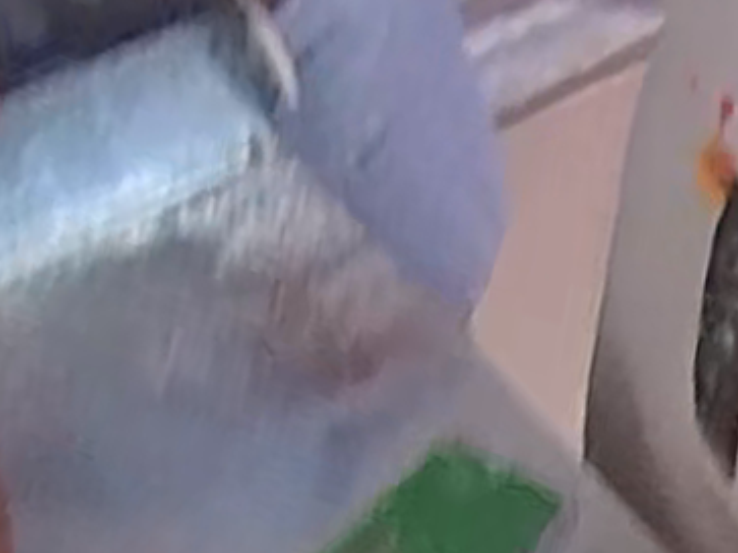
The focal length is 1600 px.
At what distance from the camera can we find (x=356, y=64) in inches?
35.75

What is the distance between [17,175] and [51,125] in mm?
29

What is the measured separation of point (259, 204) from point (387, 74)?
160 mm

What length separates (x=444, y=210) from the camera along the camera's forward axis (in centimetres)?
101.7

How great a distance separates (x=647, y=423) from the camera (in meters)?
0.687

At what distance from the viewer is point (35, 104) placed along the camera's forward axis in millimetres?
723

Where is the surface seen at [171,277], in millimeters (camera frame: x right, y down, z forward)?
(-96, 0, 777)

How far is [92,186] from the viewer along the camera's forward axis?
0.779 meters

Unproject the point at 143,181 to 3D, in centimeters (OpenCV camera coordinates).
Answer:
(-11.3, -4.7, 80.0)

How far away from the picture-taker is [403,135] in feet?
3.139

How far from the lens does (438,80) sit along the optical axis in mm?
1002

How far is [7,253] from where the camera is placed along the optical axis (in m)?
0.763

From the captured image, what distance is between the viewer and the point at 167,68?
0.765 meters

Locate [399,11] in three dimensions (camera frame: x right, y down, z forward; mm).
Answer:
(18, -156, 944)
